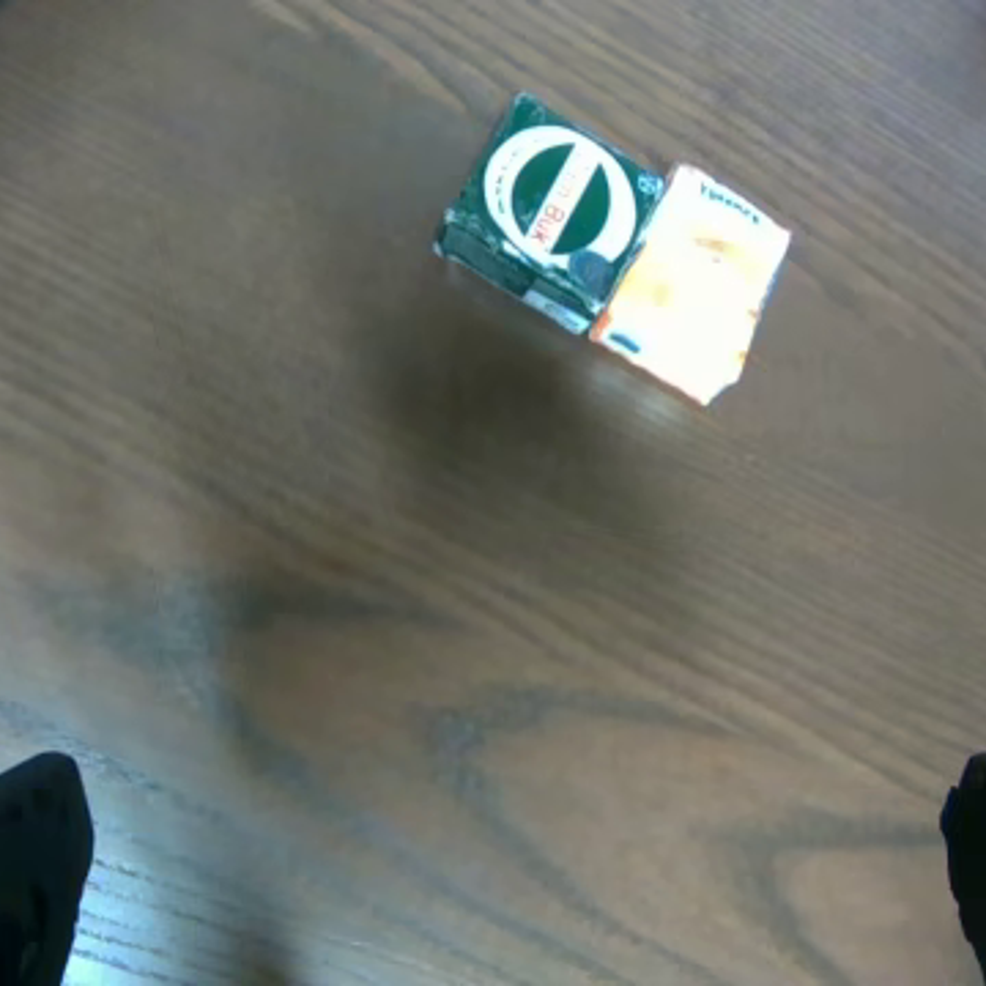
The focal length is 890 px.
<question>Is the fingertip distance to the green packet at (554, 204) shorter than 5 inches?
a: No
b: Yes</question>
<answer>a</answer>
